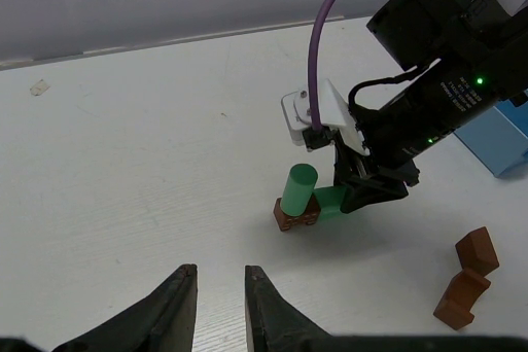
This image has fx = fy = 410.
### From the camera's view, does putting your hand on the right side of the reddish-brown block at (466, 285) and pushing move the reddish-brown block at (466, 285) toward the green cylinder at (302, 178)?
yes

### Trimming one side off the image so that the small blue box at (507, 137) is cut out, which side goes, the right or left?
right

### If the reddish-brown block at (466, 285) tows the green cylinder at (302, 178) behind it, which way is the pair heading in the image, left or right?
right

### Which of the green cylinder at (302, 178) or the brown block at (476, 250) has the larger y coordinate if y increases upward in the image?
the green cylinder

